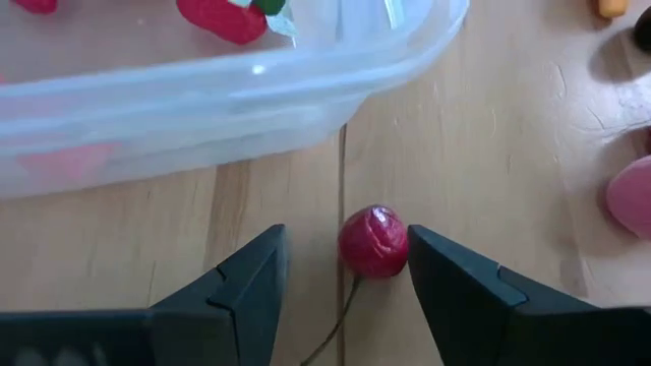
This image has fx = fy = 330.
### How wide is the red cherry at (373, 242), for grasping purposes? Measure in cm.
About 2.1 cm

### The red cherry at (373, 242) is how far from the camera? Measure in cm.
About 9.6 cm

